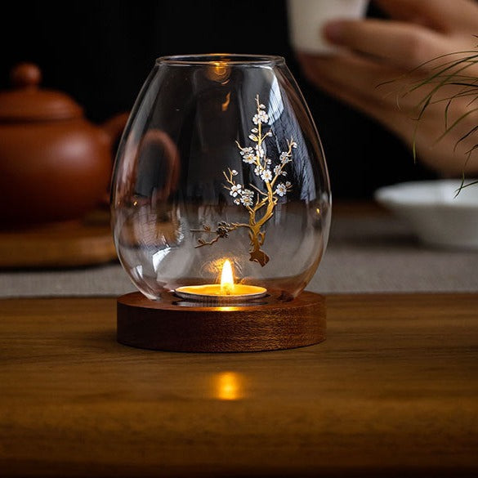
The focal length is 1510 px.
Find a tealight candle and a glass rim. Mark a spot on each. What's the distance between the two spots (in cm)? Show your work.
Tealight candle: pixel (221, 289), depth ≈ 64.1 cm
Glass rim: pixel (221, 58), depth ≈ 62.4 cm
Difference in the image plane ≈ 9.6 cm
Depth difference = 64.1 − 62.4 = 1.7 cm
Distance = √(difference in the image plane² + depth difference²) = √(9.6² + 1.7²) = 9.7 cm
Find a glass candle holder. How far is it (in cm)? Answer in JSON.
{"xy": [221, 181], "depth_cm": 61.7}
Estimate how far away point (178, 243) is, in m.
0.63
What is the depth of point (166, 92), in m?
0.63
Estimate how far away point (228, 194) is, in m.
0.62
